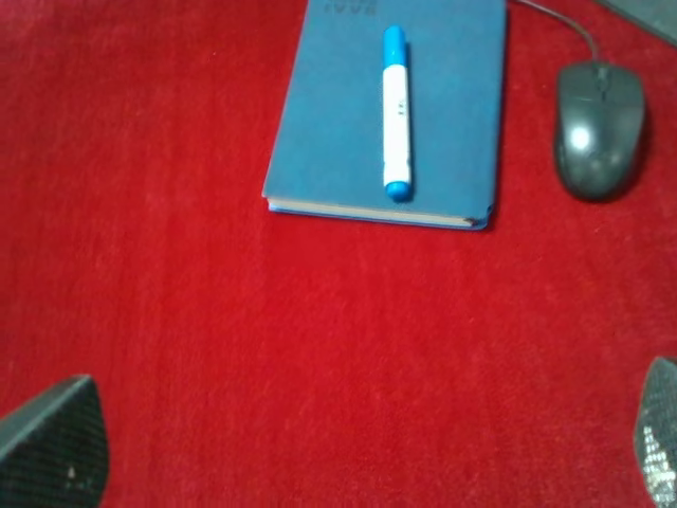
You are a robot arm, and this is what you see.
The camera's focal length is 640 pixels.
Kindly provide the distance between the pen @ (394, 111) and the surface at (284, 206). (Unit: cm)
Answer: about 10.1 cm
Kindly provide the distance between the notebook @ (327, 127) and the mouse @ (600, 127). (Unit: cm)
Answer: about 18.3 cm
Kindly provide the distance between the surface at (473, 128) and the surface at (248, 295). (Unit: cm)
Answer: about 19.5 cm
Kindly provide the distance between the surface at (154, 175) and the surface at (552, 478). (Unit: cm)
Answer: about 33.6 cm
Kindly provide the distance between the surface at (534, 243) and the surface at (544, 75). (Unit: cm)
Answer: about 14.3 cm
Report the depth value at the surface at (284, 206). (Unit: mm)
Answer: about 446 mm
